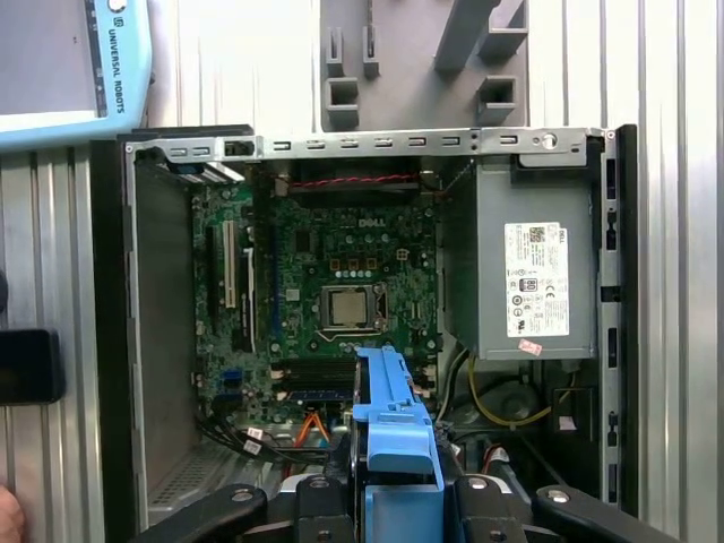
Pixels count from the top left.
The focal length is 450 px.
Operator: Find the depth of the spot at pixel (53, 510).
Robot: 48 centimetres.
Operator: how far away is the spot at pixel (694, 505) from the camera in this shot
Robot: 46 centimetres.
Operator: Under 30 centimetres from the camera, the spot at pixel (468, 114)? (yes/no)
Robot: No.
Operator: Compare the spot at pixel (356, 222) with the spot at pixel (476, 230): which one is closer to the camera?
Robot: The spot at pixel (476, 230).
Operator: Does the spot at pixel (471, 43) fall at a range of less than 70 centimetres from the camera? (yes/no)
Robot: Yes.
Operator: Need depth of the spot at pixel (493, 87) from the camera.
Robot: 42 centimetres.
